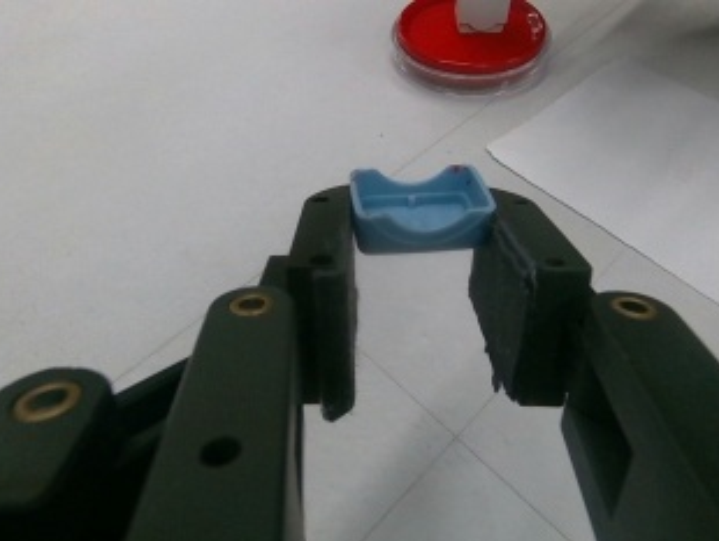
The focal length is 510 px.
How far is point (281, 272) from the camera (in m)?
0.089
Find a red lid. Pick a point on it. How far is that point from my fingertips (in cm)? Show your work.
Where the fingertips would meet: pixel (402, 257), depth ≈ 10.8 cm
Red lid: pixel (444, 49), depth ≈ 24.7 cm
Forward = object depth - fingertip depth = 24.7 - 10.8 = 13.9 cm
Right of the fingertips ≈ 2.7 cm
Down from the fingertips ≈ -10.8 cm
Distance = sqrt(forward^2 + right^2 + down^2) = sqrt(13.9^2 + 2.7^2 + (-10.8)^2) = 17.8 cm
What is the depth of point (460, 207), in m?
0.108
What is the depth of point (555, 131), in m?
0.228
